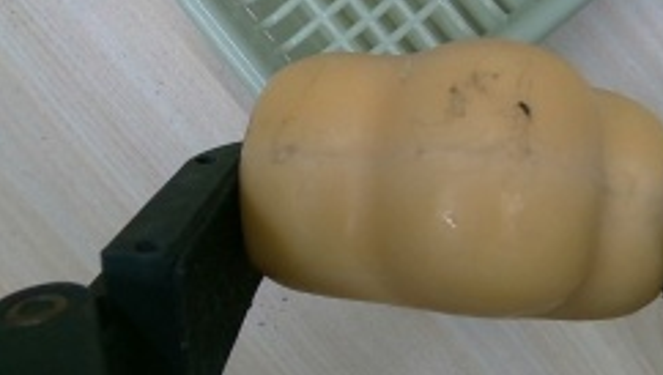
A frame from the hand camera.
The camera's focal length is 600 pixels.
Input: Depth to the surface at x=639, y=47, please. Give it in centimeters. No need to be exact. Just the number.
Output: 17
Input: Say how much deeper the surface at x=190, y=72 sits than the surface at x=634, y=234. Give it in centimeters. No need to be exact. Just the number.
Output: 12
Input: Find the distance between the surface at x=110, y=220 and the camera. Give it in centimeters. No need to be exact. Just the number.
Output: 21
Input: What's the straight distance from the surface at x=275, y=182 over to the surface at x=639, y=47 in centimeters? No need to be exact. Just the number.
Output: 14
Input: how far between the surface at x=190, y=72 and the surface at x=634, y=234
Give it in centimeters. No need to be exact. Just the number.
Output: 15
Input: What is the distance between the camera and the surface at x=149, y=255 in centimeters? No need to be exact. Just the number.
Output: 7
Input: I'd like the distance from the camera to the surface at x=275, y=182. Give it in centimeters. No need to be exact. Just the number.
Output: 8
